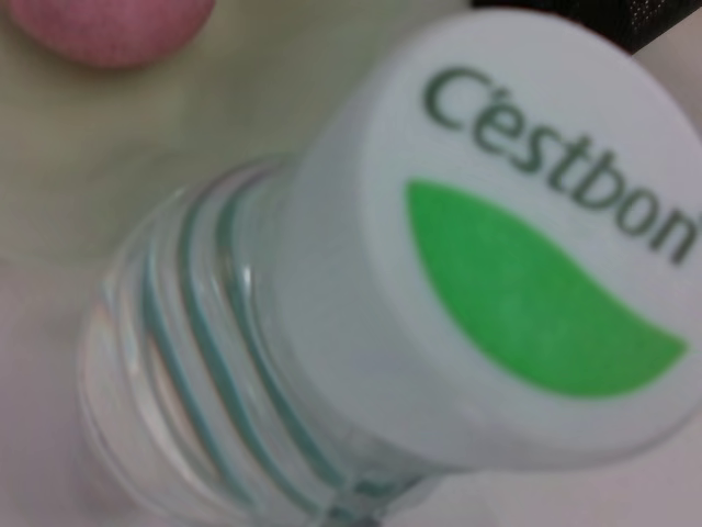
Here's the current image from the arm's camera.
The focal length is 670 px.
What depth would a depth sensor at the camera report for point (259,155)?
The depth of point (259,155) is 0.234 metres.
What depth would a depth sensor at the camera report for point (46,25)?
The depth of point (46,25) is 0.195 metres.
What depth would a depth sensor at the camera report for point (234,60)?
The depth of point (234,60) is 0.239 metres.
